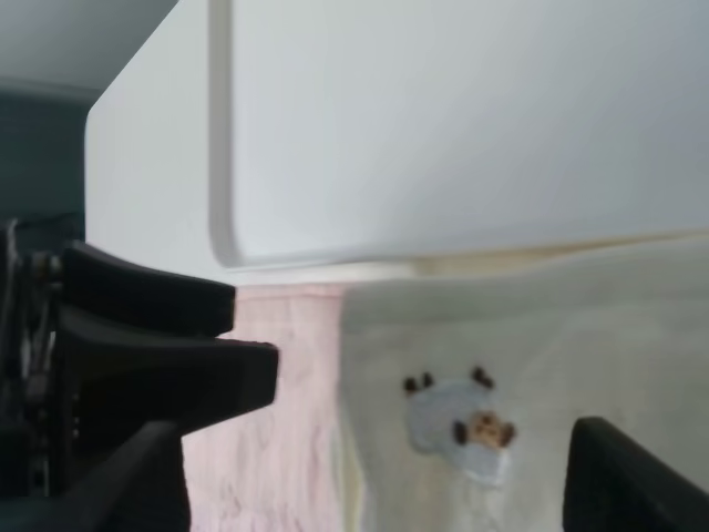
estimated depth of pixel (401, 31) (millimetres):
261
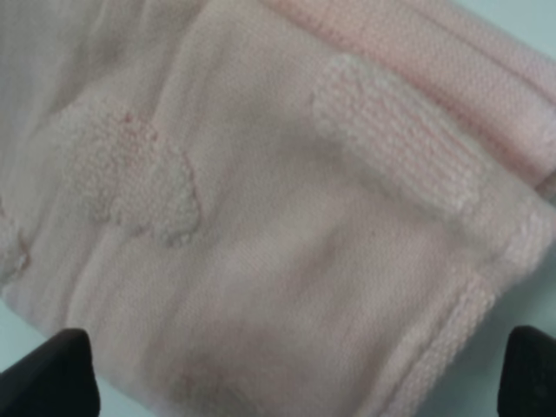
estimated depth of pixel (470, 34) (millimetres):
115
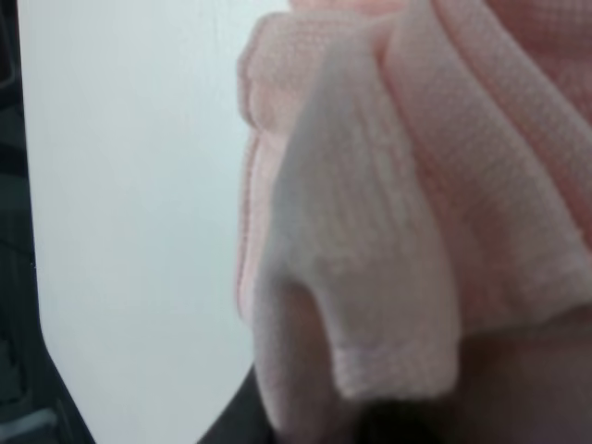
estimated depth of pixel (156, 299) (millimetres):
278
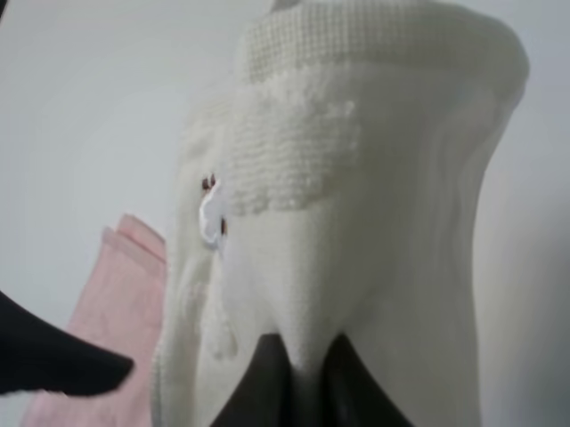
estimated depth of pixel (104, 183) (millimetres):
444
